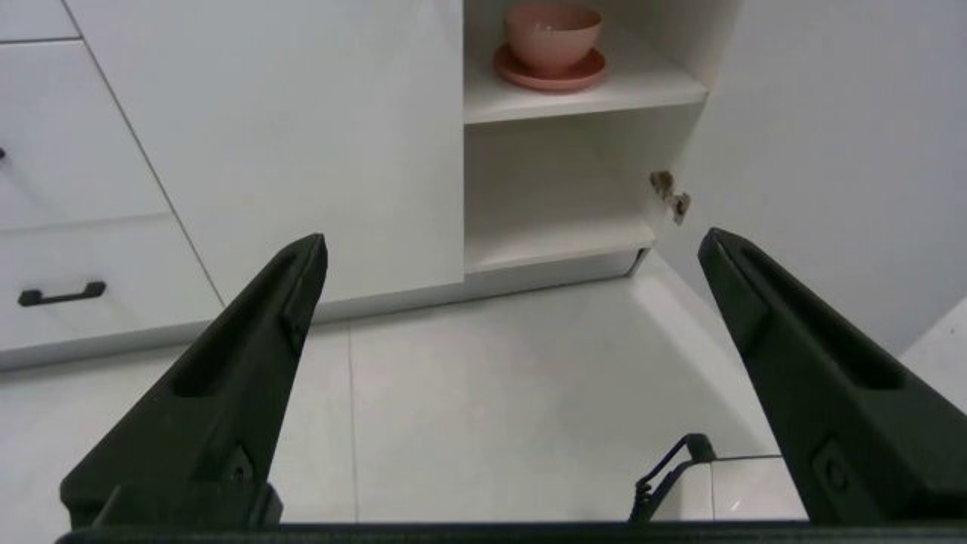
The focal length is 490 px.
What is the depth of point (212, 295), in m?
0.694
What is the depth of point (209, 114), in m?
0.527
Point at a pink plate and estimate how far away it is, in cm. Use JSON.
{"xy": [585, 73], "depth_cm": 66.2}
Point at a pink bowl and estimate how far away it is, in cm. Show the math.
Location: (546, 37)
Edges: (508, 38), (596, 38)
Span in pixels = 596 − 508 = 88 px
Physical span ≈ 11.6 cm
Distance from the camera = focal length × physical span / span in pixels = 490 × 11.6 / 88 = 64.6 cm
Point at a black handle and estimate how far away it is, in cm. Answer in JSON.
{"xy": [32, 296], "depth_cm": 62.3}
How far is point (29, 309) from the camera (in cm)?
64.8
